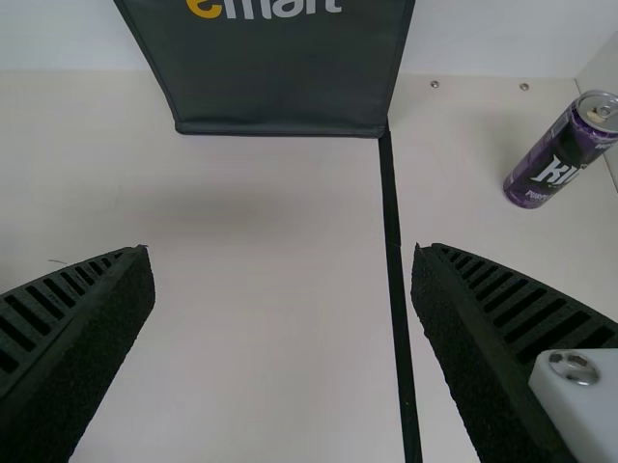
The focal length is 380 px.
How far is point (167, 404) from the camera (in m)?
0.390
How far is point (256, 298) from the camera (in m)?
0.439
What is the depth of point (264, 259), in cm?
45.9
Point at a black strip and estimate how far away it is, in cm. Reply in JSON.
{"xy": [387, 169], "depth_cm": 51.7}
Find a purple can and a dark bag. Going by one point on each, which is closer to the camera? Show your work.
Purple can: pixel (584, 130), depth ≈ 36.8 cm
Dark bag: pixel (241, 67), depth ≈ 43.6 cm
Comparison: 36.8 < 43.6
Closer: purple can
